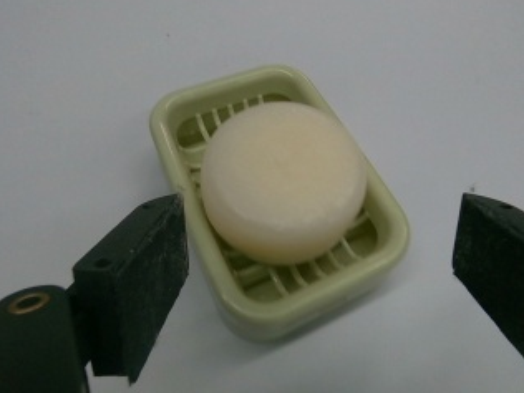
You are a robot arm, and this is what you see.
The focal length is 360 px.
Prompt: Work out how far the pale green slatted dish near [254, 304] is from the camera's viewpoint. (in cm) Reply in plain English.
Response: The estimated depth of the pale green slatted dish near [254, 304] from the camera is 13.1 centimetres.

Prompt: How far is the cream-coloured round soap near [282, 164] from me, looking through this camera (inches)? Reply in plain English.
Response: The cream-coloured round soap near [282, 164] has a depth from the camera of 5.8 inches.

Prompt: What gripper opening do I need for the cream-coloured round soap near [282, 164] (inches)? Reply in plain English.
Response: To fit around the cream-coloured round soap near [282, 164], the fingers should spread 2.7 inches.

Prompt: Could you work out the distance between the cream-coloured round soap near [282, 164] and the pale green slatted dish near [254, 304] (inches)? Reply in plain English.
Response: The direct distance between the cream-coloured round soap near [282, 164] and the pale green slatted dish near [254, 304] works out to 2.2 inches.

